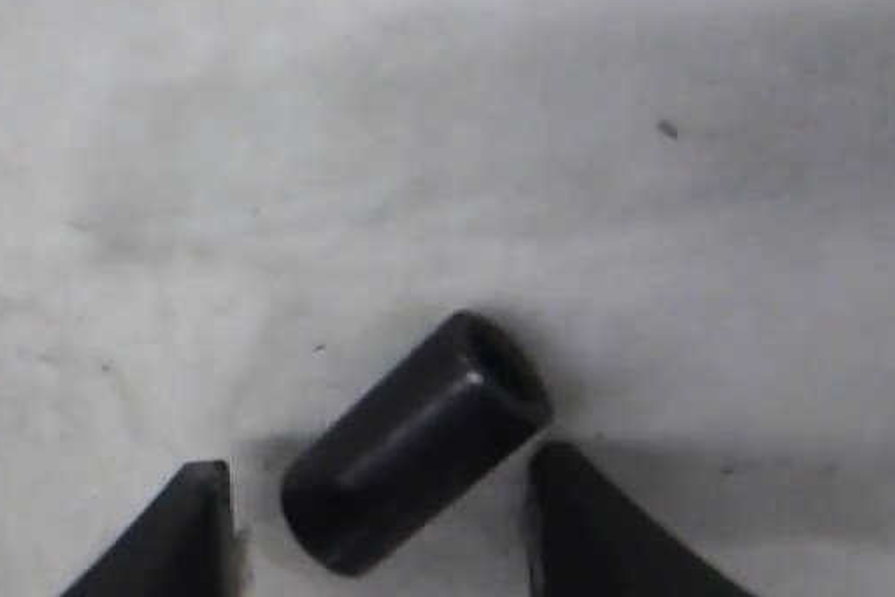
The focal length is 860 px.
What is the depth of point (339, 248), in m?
0.107
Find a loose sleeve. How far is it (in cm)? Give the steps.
Position in the image: (413, 443)
Edges: (299, 540), (520, 351)
Span in pixels = sqrt((520 - 299)**2 + (540 - 351)**2) = 291 px
Actual span ~ 3.7 cm
Distance from the camera = focal length * actual span / span in pixels = 860 * 3.7 / 291 = 10.9 cm
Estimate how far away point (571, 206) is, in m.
0.101
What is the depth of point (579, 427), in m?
0.111
